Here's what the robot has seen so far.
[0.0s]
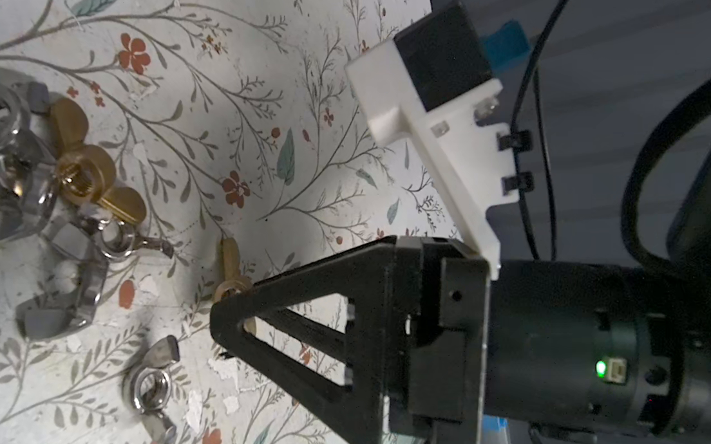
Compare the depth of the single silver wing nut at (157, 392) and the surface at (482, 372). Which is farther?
Comparing the surface at (482, 372) and the single silver wing nut at (157, 392), the more distant object is the single silver wing nut at (157, 392).
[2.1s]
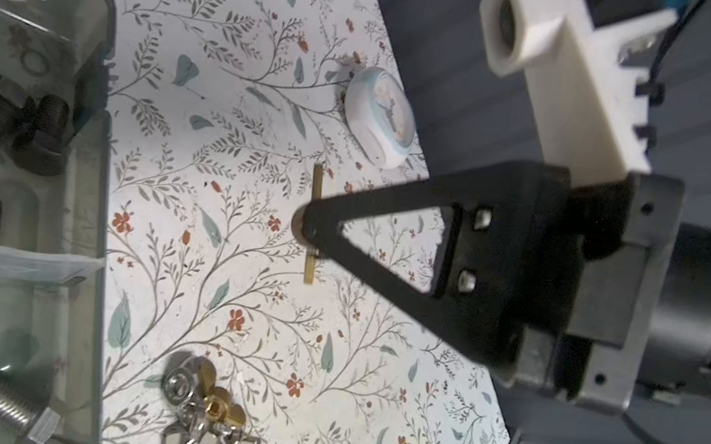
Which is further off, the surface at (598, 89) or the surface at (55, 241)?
Of the surface at (598, 89) and the surface at (55, 241), the one farther from the camera is the surface at (55, 241).
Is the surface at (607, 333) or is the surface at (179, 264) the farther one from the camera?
Of the two, the surface at (607, 333) and the surface at (179, 264), the farther is the surface at (179, 264).
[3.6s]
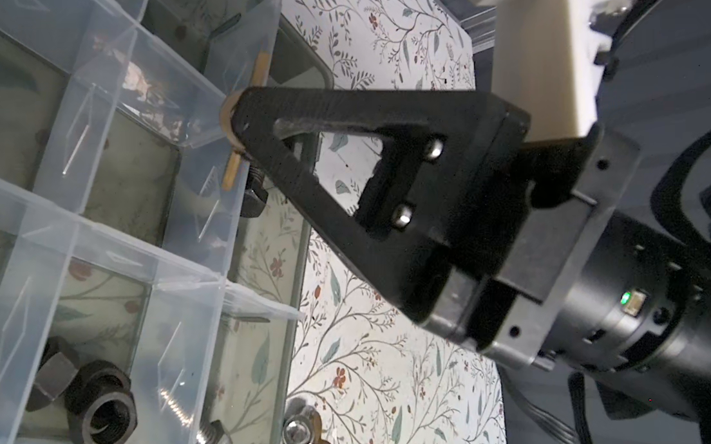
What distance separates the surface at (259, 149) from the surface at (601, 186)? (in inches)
The estimated distance from the surface at (601, 186) to the surface at (259, 149) is 3.8 in.
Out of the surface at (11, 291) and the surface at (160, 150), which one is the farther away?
Checking the surface at (11, 291) against the surface at (160, 150), the farther from the camera turns out to be the surface at (160, 150).
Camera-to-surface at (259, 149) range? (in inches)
The range from the camera to the surface at (259, 149) is 5.6 in.
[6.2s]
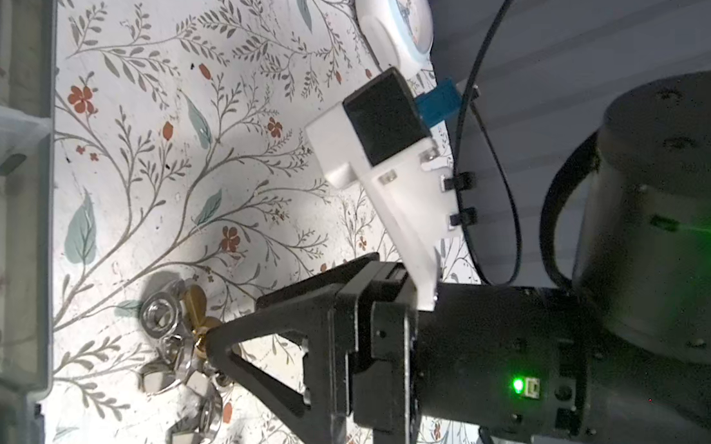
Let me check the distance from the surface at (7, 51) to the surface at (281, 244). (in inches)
A straight line from the surface at (7, 51) to the surface at (281, 244) would be 7.2 in long.
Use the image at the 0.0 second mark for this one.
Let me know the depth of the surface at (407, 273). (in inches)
Relative to the camera, the surface at (407, 273) sits at a depth of 6.0 in.
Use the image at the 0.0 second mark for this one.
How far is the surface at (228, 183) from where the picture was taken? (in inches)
The camera is separated from the surface at (228, 183) by 8.5 in.
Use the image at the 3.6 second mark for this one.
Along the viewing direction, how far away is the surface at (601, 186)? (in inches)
The scene depth at the surface at (601, 186) is 5.1 in.
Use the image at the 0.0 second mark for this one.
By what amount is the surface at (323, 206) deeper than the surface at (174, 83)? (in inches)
The offset in depth of the surface at (323, 206) relative to the surface at (174, 83) is 4.0 in.
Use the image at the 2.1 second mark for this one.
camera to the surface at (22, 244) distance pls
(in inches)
The picture puts the surface at (22, 244) at a depth of 7.8 in.
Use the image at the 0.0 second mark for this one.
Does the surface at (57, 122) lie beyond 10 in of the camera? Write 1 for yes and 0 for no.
0
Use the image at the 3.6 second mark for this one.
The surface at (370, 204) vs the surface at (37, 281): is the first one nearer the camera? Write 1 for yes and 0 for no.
0
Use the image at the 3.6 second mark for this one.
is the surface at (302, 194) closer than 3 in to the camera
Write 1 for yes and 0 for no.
0
